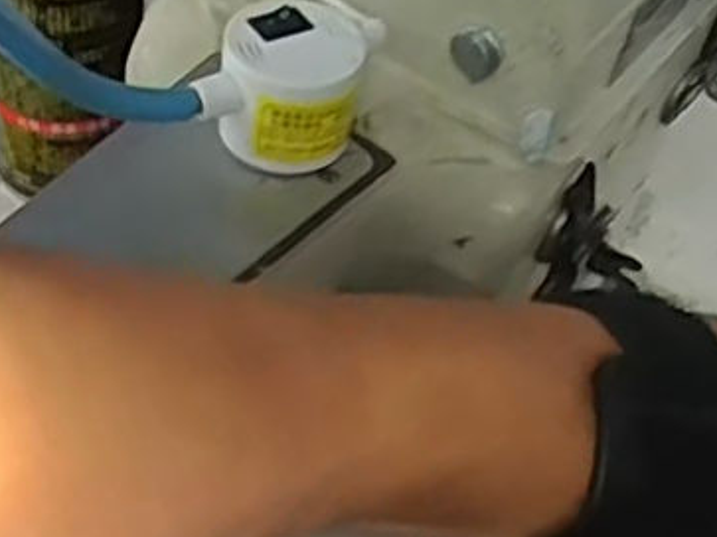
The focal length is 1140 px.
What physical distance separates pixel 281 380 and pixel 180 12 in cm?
20.4

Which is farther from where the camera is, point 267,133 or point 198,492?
point 267,133

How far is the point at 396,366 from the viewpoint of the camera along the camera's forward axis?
195 millimetres

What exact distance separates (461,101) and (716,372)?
0.451ft

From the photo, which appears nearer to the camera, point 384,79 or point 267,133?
point 267,133

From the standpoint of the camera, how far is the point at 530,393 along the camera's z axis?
7.85 inches

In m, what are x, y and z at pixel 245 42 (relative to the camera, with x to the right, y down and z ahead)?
(-0.028, -0.057, 0.286)

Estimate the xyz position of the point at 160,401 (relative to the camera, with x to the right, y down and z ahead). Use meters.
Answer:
(-0.031, 0.021, 0.178)

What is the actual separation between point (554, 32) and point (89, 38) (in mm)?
201

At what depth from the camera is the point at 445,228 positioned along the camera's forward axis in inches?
12.79

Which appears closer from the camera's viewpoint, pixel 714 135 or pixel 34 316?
pixel 34 316

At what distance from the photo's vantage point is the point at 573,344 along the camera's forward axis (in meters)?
0.208

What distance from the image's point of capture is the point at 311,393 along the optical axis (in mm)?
189

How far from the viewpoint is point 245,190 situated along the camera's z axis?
295 millimetres

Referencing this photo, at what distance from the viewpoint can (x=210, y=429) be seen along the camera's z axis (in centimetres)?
18.1

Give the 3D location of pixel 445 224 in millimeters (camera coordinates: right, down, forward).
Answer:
(24, -13, 325)

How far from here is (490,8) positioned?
304 mm

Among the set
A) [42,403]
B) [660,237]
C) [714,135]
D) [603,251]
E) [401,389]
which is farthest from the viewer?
[714,135]

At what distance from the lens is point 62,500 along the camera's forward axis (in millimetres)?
171

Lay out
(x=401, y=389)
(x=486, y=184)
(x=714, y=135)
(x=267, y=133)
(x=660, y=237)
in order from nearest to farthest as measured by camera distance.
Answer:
(x=401, y=389) < (x=267, y=133) < (x=486, y=184) < (x=660, y=237) < (x=714, y=135)

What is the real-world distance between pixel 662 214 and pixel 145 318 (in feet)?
1.288

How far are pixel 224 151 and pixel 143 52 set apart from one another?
0.274ft
